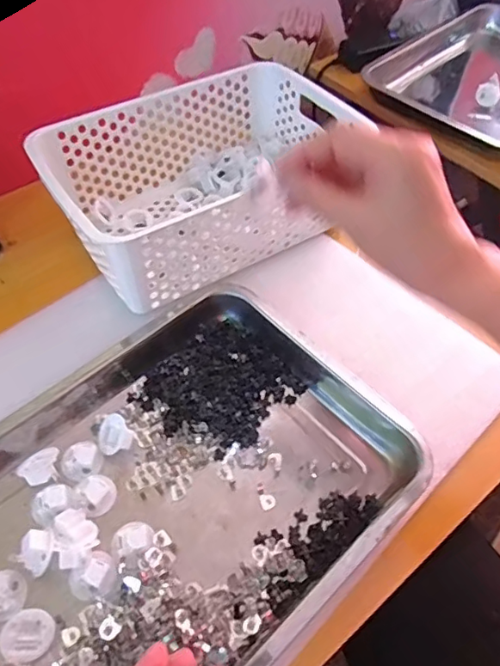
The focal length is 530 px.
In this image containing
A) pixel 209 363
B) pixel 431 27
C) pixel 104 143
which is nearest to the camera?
pixel 209 363

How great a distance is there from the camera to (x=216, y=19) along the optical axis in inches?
28.25

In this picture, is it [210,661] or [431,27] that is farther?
[431,27]

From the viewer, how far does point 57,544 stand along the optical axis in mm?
408

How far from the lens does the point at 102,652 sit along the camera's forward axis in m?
0.379

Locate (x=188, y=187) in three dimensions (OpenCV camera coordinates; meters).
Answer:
(-0.078, -0.185, 0.672)

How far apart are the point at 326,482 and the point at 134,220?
1.261ft

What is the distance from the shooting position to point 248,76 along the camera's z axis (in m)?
0.667

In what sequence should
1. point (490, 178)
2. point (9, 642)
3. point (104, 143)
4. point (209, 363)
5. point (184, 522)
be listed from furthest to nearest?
1. point (490, 178)
2. point (104, 143)
3. point (209, 363)
4. point (184, 522)
5. point (9, 642)

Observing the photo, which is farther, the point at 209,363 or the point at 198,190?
the point at 198,190

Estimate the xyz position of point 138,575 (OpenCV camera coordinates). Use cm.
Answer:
(-8.7, 18.8, 41.1)

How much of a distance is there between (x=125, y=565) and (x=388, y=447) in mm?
238

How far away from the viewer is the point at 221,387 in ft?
1.653

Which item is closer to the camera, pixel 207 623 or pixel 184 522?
pixel 207 623

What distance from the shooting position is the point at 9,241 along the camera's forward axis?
2.111 ft

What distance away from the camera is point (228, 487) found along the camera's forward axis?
458mm

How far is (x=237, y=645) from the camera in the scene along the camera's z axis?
38.4cm

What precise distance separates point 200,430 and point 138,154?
362mm

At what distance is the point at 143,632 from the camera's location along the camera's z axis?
0.386 m

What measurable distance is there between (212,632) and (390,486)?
0.601ft

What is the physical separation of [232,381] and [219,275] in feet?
0.429

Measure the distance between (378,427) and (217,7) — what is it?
0.592 meters

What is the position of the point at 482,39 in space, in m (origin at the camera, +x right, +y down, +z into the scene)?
(0.420, -0.532, 0.955)
